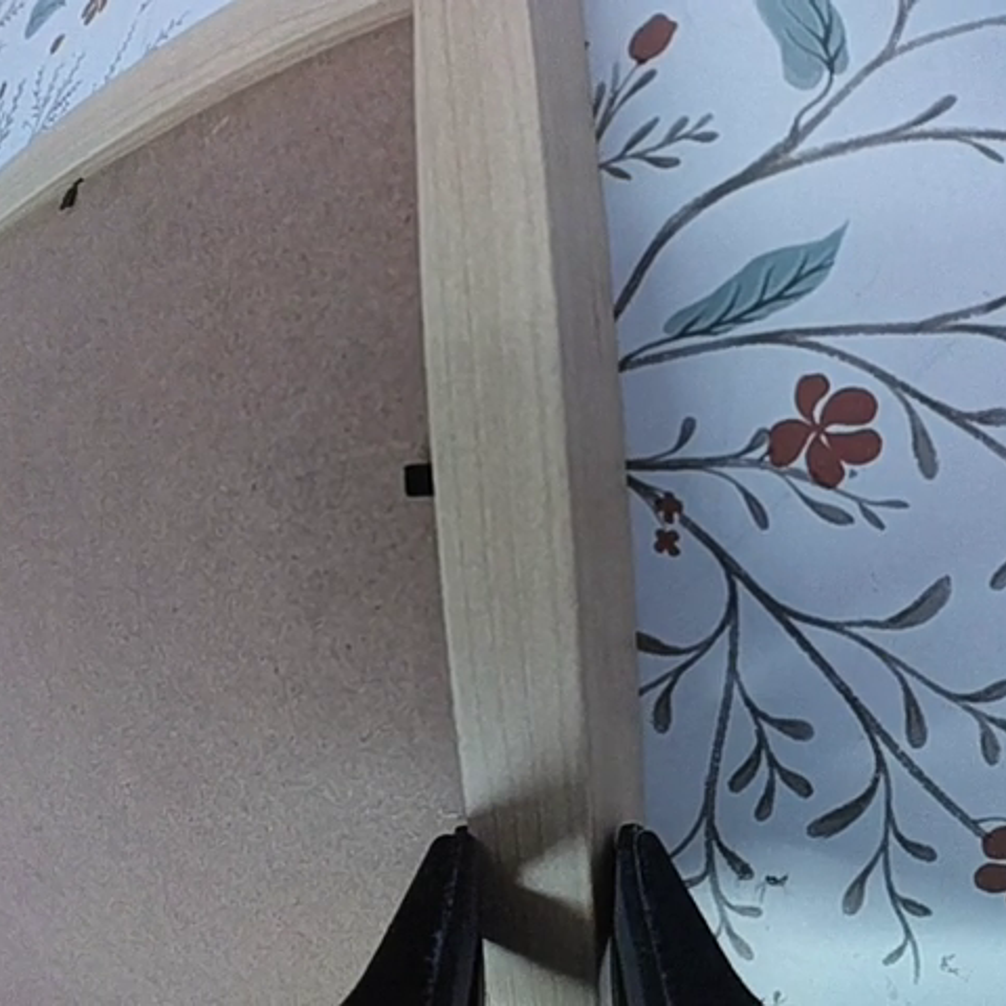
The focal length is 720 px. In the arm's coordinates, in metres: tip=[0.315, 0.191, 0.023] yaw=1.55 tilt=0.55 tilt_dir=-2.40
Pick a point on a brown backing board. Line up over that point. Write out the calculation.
Brown backing board: at (160, 732)
Spot straight below the gripper: (548, 865)
Error right in the image ≈ -0.111 m
Error up in the image ≈ -0.005 m (measured in the arm's xy plane; from this camera angle, the point appears above the landing spot)
Image right, in the arm's axes = (cos(yaw), sin(yaw)) = (cos(1.55), sin(1.55)) = (0.021, 1.000)
Image up, in the arm's axes = (-sin(yaw), cos(yaw)) = (-1.000, 0.021)
Move = error right * image right + error up * image up = -0.111 * (0.021, 1.000) + (-0.005) * (-1.000, 0.021) = (0.003, -0.111) m
Goal = tip + move = (0.315, 0.191) + (0.003, -0.111) = (0.318, 0.080) m
Distance to move = sqrt(0.003^2 + (-0.111)^2) = 0.111 m
Lined up before moving (within 0.02 m)? 0.111 >= 0.02, so no
